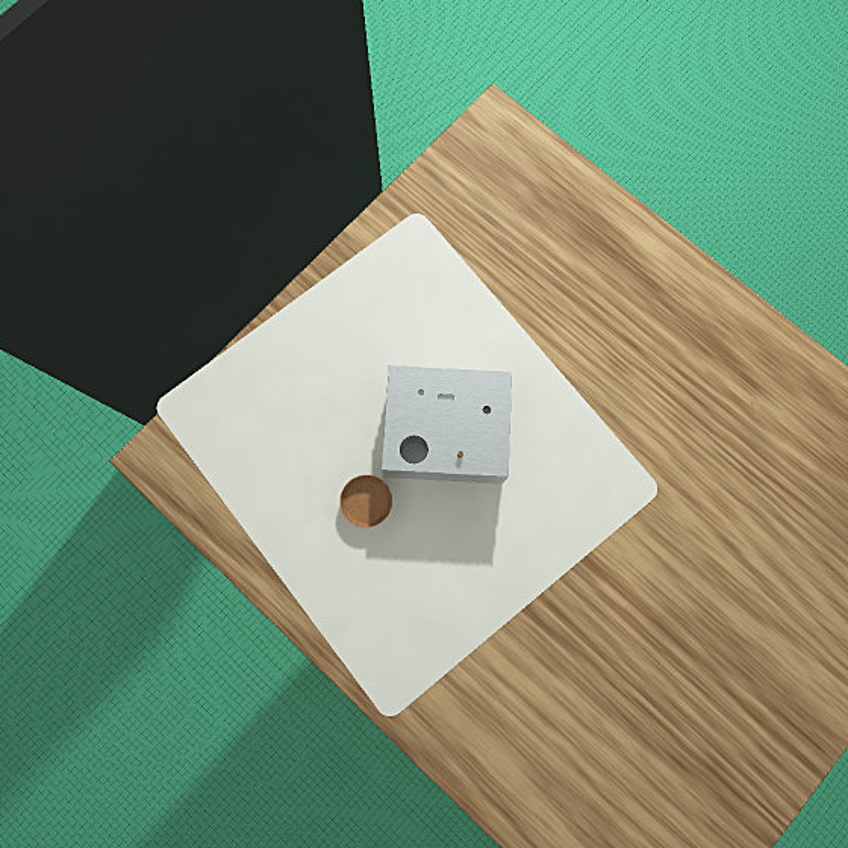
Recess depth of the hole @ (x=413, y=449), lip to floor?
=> About 4.5 centimeters.
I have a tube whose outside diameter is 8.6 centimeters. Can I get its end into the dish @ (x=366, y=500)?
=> No.
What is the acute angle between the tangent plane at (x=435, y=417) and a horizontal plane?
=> About 0°.
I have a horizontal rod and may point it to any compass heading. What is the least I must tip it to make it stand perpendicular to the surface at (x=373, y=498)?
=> About 90°.
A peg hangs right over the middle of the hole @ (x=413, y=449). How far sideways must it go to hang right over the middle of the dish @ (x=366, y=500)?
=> About 7.4 centimeters.
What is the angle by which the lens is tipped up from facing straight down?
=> About 12°.
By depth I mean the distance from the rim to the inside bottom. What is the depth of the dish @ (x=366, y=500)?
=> About 1.3 centimeters.
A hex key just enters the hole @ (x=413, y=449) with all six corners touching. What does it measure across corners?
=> About 3.1 centimeters.
